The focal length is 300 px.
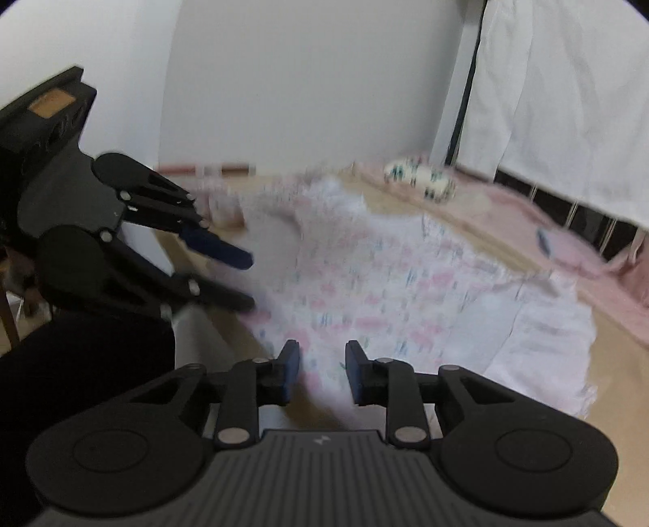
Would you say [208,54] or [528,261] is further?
[528,261]

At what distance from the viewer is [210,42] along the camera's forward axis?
0.342 metres

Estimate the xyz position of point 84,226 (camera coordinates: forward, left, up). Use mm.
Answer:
(135, 140, 29)

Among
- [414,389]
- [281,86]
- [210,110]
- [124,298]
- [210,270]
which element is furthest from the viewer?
[281,86]

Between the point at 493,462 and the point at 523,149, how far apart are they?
83.2 centimetres

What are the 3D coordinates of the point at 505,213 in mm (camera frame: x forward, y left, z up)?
(603, -420, 147)

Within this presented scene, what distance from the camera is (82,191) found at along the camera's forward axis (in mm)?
138

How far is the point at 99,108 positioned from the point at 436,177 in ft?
2.179

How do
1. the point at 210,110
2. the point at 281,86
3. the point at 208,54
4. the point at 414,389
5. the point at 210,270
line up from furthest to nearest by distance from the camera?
the point at 281,86
the point at 210,110
the point at 208,54
the point at 210,270
the point at 414,389

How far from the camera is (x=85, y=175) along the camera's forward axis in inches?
5.59

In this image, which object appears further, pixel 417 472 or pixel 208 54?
pixel 208 54

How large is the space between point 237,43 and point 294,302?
17.12 inches

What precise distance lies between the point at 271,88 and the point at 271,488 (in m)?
0.571

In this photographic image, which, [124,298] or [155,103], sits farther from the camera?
[155,103]

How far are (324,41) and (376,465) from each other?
649 millimetres

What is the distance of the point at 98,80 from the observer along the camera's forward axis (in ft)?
1.080

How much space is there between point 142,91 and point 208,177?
0.200 metres

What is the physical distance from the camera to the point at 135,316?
0.143 metres

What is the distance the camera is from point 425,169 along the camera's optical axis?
1.926ft

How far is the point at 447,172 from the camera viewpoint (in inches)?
30.84

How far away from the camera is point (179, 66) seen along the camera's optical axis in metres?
0.336

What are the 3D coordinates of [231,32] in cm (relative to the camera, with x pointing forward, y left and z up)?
(35.0, 14.8, 39.0)

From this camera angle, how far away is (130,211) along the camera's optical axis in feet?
0.568
